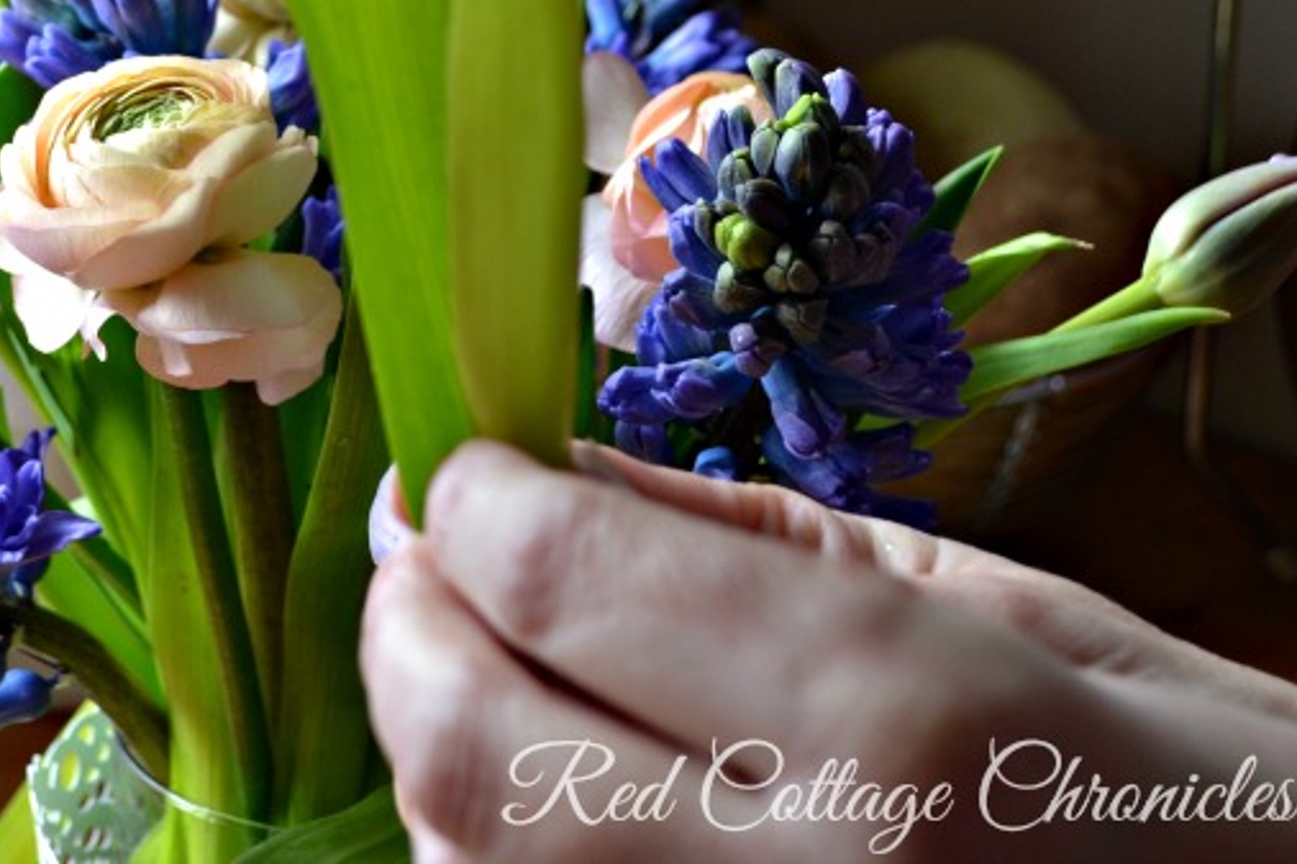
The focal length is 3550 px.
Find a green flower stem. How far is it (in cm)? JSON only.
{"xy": [334, 603], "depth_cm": 67.0}
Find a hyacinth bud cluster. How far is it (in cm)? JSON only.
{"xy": [795, 301], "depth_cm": 62.4}
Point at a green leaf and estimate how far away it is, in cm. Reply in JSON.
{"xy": [442, 47], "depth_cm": 54.3}
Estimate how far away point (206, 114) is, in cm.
62.1
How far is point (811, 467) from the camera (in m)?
0.643
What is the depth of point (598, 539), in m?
0.536
